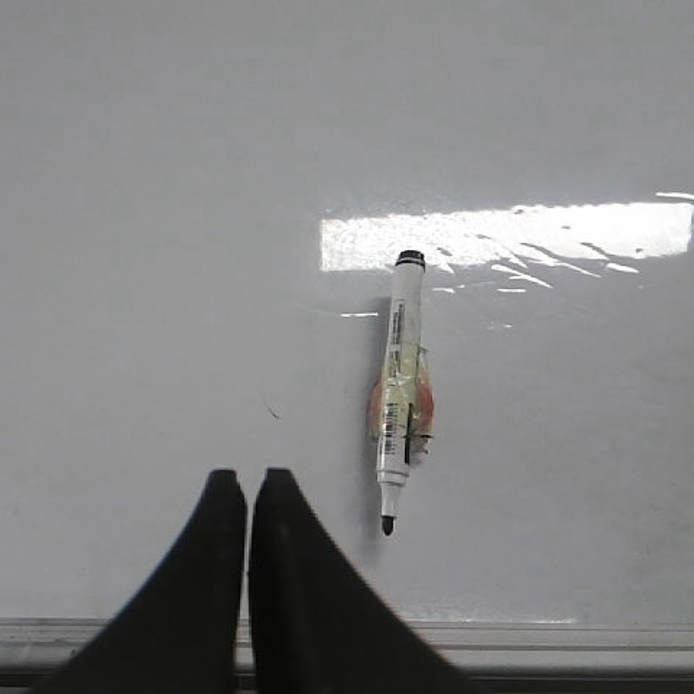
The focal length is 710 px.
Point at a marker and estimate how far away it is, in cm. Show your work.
Pixel: (401, 354)
Endpoints: (390, 534), (407, 250)
Size in pixels = sqrt((407 - 390)**2 + (534 - 250)**2) = 285 px
Physical size ~ 13.8 cm
Distance = focal length * physical size / size in pixels = 710 * 13.8 / 285 = 34.4 cm
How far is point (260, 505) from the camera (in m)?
0.101
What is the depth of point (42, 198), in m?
0.406
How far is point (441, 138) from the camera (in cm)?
42.6
